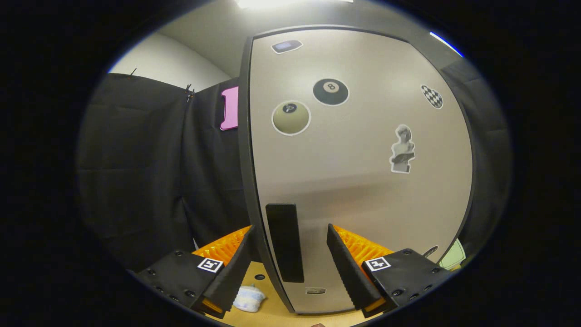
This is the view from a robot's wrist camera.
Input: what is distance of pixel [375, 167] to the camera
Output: 14.5cm
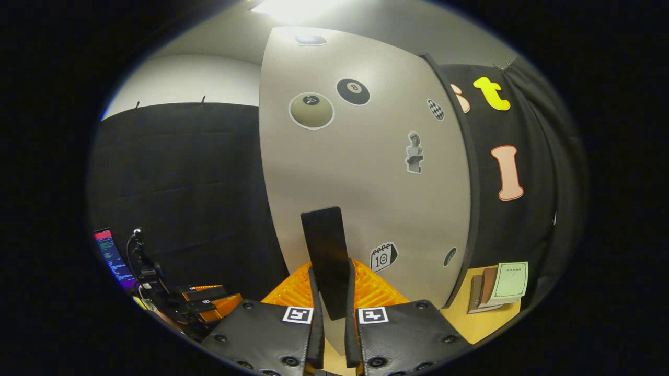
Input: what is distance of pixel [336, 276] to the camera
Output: 12.3cm
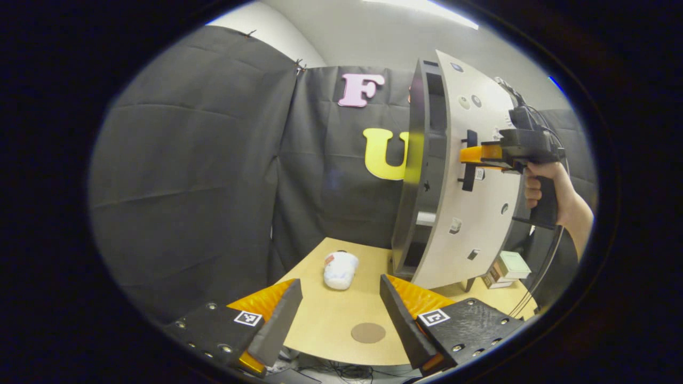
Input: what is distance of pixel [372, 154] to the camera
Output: 95.4cm
